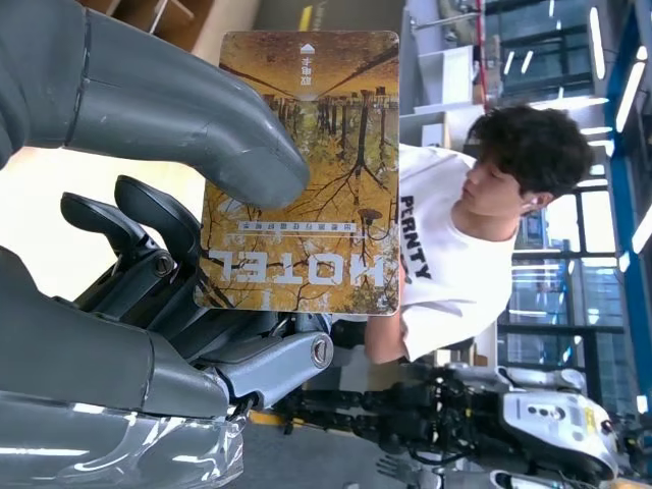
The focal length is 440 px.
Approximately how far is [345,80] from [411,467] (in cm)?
202.9

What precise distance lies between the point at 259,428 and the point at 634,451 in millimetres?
1600

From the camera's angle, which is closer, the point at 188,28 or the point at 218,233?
the point at 218,233

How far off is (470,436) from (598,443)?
0.458 meters

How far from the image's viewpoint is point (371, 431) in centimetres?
195.0

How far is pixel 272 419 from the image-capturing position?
7.422 ft

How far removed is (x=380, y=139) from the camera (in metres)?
0.124

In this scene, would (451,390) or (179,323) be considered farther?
(451,390)

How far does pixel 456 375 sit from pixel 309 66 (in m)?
2.072

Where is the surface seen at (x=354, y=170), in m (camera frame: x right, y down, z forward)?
(0.008, -0.020, 0.123)

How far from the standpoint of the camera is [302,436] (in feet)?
8.019

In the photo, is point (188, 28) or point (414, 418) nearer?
point (188, 28)

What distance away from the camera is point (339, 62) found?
0.414 ft

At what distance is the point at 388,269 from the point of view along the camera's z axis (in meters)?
0.121

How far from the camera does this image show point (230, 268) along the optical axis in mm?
121

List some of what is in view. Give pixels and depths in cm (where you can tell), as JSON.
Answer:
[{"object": "card", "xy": [321, 172], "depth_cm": 12.3}, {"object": "person", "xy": [463, 234]}]

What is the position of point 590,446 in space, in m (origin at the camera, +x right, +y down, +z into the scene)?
(0.973, 0.748, 1.677)

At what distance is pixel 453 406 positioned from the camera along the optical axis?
190.9 centimetres
